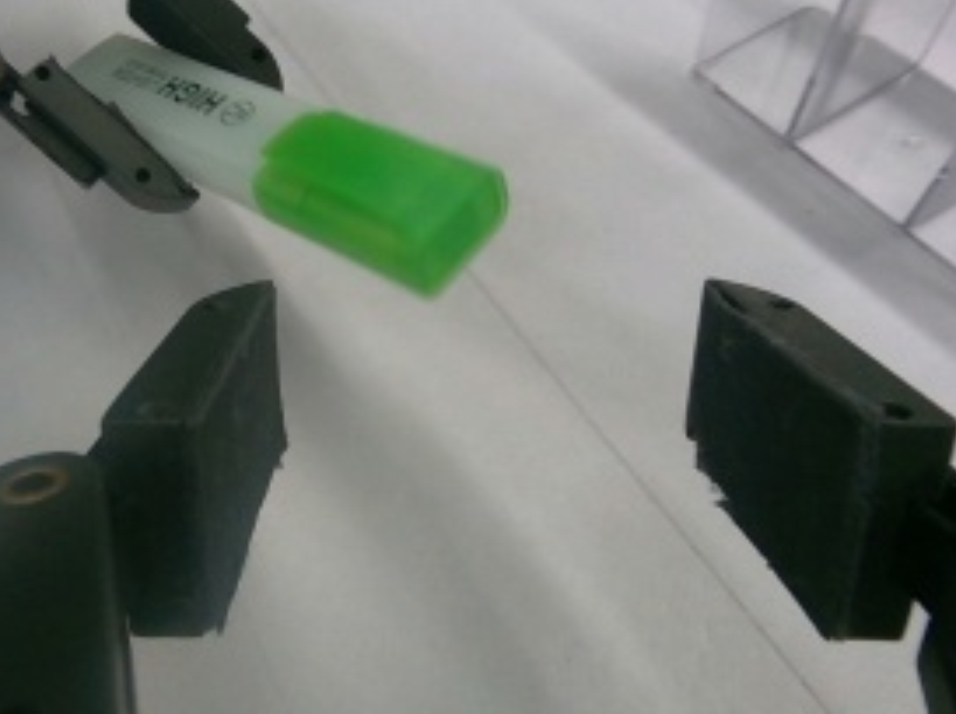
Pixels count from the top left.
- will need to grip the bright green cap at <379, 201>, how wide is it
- About 2.3 centimetres, judging by the image.
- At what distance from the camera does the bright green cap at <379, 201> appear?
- Its depth is about 12.5 centimetres.
